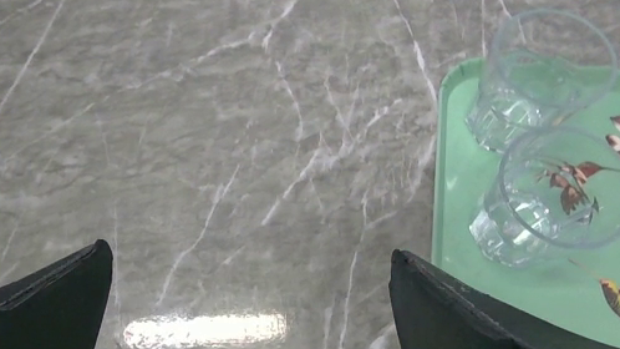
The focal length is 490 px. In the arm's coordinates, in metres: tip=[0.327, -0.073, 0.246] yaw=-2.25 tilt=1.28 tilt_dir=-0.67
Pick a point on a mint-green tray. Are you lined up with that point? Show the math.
Mint-green tray: at (559, 292)
Going straight down, the gripper lands at: (270, 345)
Gap right in the image ≈ 0.218 m
Gap up in the image ≈ 0.037 m
Image right, in the arm's axes = (cos(yaw), sin(yaw)) = (cos(-2.25), sin(-2.25)) = (-0.628, -0.778)
Image up, in the arm's axes = (-sin(yaw), cos(yaw)) = (0.778, -0.628)
Move = gap right * image right + gap up * image up = 0.218 * (-0.628, -0.778) + 0.037 * (0.778, -0.628) = (-0.108, -0.193) m
Goal = tip + move = (0.327, -0.073) + (-0.108, -0.193) = (0.219, -0.266) m
Length of the move = sqrt((-0.108)^2 + (-0.193)^2) = 0.221 m
Lined up (within 0.02 m)? 0.221 >= 0.02, so no
